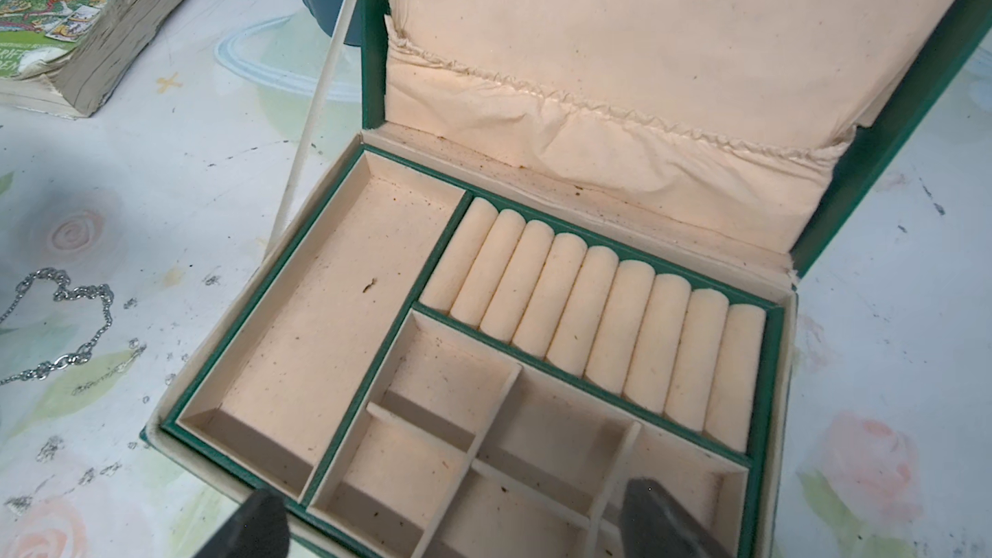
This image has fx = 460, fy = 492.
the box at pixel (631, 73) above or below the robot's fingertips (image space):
above
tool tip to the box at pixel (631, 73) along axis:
6 in
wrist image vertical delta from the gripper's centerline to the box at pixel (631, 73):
up: 2 in
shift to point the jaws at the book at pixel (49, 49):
left: 11 in, up: 2 in
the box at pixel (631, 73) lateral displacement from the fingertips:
right: 3 in
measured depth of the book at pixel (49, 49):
13 in
